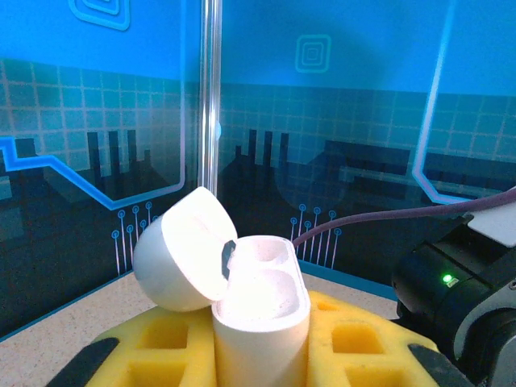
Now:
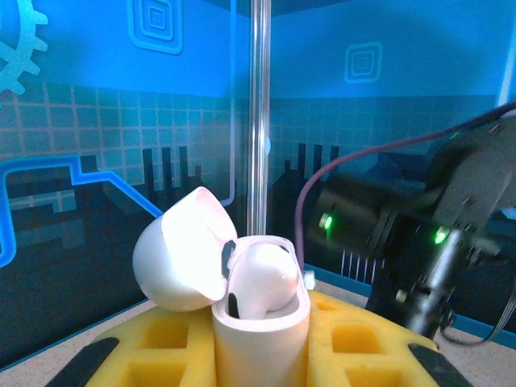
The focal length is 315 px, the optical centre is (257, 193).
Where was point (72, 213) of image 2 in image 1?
[7, 202]
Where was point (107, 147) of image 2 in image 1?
[47, 130]
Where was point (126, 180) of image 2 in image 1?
[70, 165]
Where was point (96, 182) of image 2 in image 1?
[35, 168]
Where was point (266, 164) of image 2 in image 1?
[216, 149]
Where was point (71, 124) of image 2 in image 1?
[3, 103]
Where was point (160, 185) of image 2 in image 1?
[107, 171]
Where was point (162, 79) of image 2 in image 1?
[108, 57]
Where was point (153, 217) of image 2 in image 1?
[101, 205]
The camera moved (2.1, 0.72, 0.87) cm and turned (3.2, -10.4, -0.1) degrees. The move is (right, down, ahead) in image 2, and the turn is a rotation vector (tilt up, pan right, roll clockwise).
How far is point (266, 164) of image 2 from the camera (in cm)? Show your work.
Same point in image 1: (216, 149)
Lens distortion: small
Corrected for the turn = (216, 149) rotated by (-3.2, 10.4, 0.1) degrees = (274, 167)
Parallax in x = 274 - 266 = 8 px, too small to triangulate
Estimated depth ≈ 83.0 cm
